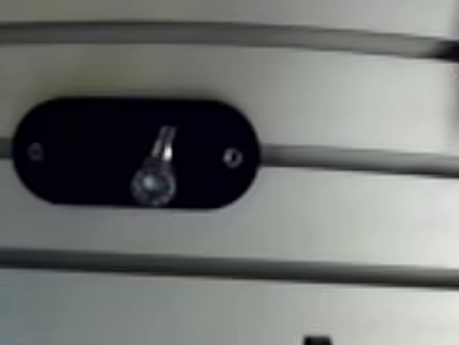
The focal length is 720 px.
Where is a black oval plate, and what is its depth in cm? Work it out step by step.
Location: (85, 137)
Opposite edges: (12, 150), (259, 156)
Apparent size = √((259 - 12)² + (156 - 150)²) = 247 px
Real size ≈ 10.4 cm
Distance from the camera = focal length × real size / apparent size = 720 × 10.4 / 247 = 30.3 cm
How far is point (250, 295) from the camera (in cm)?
31.6
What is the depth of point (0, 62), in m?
0.288
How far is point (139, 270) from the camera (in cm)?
31.8
